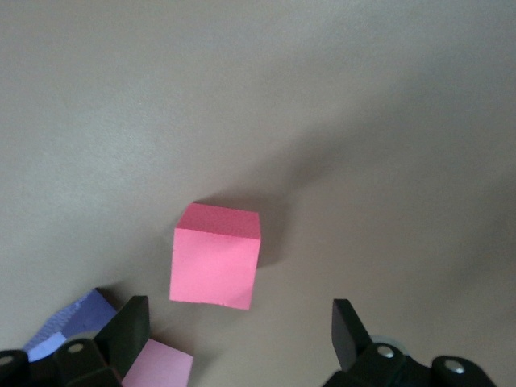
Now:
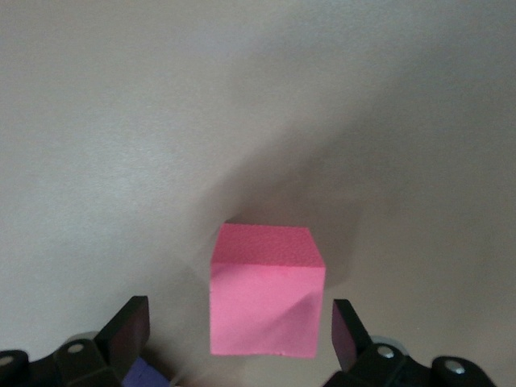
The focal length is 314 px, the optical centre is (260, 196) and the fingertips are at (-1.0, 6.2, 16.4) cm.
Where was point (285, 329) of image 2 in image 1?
[227, 284]
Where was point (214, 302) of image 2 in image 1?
[175, 258]
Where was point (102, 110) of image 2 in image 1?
[102, 102]
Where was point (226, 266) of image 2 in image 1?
[186, 231]
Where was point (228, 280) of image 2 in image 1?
[187, 243]
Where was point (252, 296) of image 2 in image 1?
[204, 256]
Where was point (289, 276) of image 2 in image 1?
[233, 244]
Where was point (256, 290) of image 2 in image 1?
[208, 252]
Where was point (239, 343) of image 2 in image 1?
[192, 292]
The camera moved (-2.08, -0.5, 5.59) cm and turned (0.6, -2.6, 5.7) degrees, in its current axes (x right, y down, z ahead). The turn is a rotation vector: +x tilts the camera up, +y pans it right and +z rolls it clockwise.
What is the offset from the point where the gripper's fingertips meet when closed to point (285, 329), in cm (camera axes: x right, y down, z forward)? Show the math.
In image 1: (227, 284)
Lens distortion: small
Corrected for the turn = (227, 284) rotated by (-0.6, 2.6, -5.7) degrees = (250, 289)
Shift in y = 289 - 329 = -40 px
Pixels from centre = 289 - 196 = 93 px
Depth = (focal length * move down - pixels from centre * move ahead) / shift = (314 * (-0.5) - 93 * 5.59) / (-40) = (-157 - 519.87) / (-40) = -676.87 / (-40) = 16.9 cm
Right of the camera = (x - centre x) * depth / focal length = (285 - 260) * 16.9 / 314 = 1.3 cm
Down from the camera = (y - centre y) * depth / focal length = (329 - 196) * 16.9 / 314 = 7.2 cm
From the fingertips = (right, down, depth) - fingertips = (1.3, 7.2, 16.9) - (-1.0, 6.2, 16.4) = (2.3, 1.0, 0.5) cm
If I closed now, would that point be between the fingertips? maybe
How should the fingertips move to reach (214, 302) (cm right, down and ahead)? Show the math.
In image 1: (175, 258)
Lens distortion: small
Corrected for the turn = (175, 258) rotated by (-0.6, 2.6, -5.7) degrees = (197, 268)
Shift in y = 268 - 302 = -34 px
Pixels from centre = 268 - 196 = 72 px
Depth = (focal length * move down - pixels from centre * move ahead) / shift = (314 * (-0.5) - 72 * 5.59) / (-34) = (-157 - 402.48) / (-34) = -559.48 / (-34) = 16.5 cm
Right of the camera = (x - centre x) * depth / focal length = (214 - 260) * 16.5 / 314 = -2.4 cm
Down from the camera = (y - centre y) * depth / focal length = (302 - 196) * 16.5 / 314 = 5.6 cm
From the fingertips = (right, down, depth) - fingertips = (-2.4, 5.6, 16.5) - (-1.0, 6.2, 16.4) = (-1.4, -0.6, 0.1) cm
If I closed now, would that point be between the fingertips? yes
